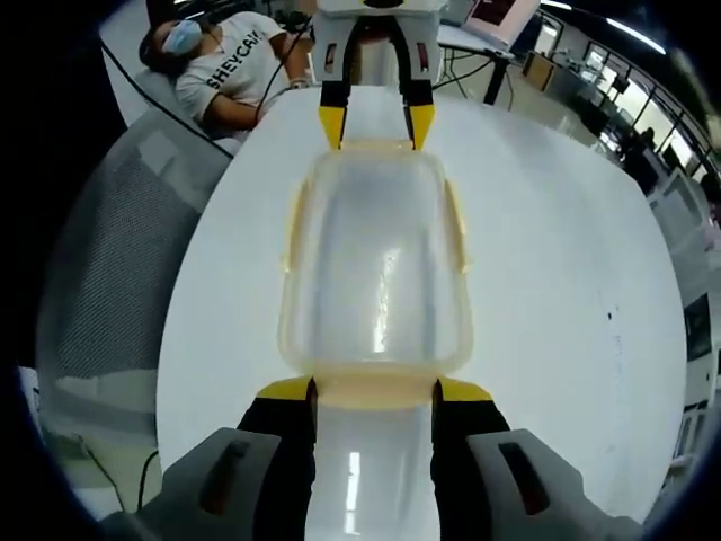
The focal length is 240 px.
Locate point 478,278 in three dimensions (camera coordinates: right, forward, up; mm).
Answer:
(114, 231, -5)

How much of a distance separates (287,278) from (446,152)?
0.28 meters

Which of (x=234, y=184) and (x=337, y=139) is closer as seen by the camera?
(x=337, y=139)

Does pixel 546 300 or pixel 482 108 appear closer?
pixel 546 300

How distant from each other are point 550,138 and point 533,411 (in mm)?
575

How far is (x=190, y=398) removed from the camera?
17.5 centimetres

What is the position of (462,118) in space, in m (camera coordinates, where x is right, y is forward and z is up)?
(0.179, 0.361, 0.298)

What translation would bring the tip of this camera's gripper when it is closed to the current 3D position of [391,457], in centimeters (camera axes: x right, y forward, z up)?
(0.8, 3.6, -10.5)

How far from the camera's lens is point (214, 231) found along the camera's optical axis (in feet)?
0.83

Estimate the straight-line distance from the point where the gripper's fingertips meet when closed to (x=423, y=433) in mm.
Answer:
102

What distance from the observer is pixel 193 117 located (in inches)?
19.14

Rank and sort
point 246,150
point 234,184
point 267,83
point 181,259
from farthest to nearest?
point 267,83, point 246,150, point 234,184, point 181,259

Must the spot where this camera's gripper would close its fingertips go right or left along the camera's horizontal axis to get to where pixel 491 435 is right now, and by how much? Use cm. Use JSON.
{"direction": "right", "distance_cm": 2.8}

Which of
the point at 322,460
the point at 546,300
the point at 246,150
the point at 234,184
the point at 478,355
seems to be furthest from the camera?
the point at 246,150

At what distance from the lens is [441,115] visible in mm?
361

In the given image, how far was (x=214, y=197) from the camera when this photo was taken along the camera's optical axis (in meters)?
0.28

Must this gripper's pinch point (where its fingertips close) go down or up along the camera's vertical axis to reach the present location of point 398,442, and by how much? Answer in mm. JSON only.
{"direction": "down", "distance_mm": 91}

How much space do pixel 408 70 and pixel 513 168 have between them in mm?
272

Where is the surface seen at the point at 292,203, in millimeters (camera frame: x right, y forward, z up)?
(-92, 268, 85)

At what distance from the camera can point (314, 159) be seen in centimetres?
29.8

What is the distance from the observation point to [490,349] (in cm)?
20.2

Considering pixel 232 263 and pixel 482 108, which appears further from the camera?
pixel 482 108

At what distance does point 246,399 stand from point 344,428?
0.10 m

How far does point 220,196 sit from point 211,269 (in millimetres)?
117

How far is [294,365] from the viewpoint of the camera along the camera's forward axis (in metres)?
0.20

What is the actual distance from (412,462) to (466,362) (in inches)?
4.20

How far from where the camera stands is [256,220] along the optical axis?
10.19 inches
